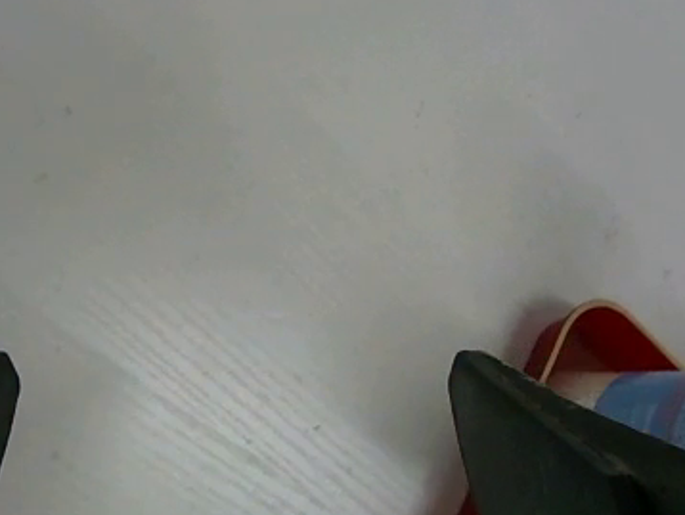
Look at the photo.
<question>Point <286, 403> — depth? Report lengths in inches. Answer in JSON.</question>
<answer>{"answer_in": 10.4}</answer>
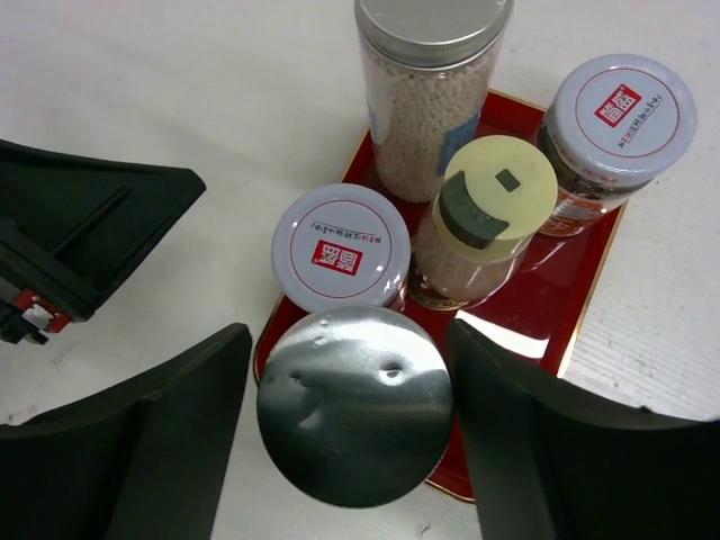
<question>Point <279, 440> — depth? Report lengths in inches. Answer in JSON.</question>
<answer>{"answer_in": 4.4}</answer>
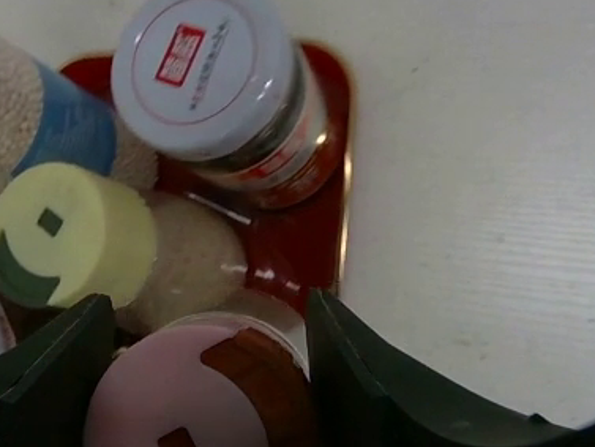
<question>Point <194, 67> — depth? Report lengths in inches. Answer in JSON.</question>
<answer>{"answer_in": 7.8}</answer>
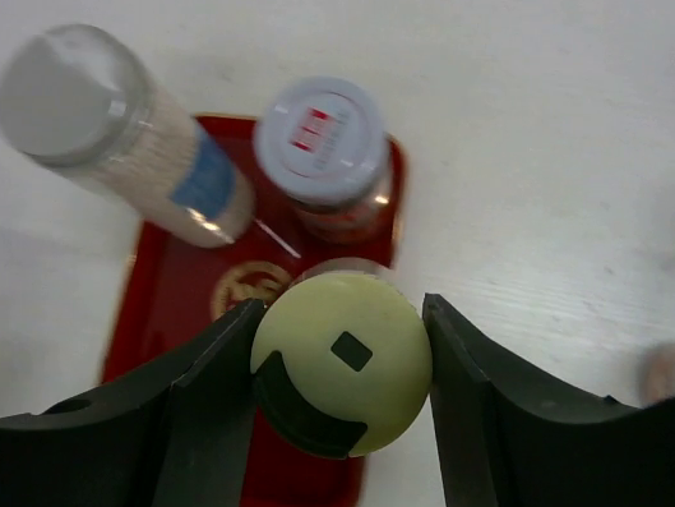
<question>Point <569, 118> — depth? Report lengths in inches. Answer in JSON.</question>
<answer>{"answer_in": 12.5}</answer>
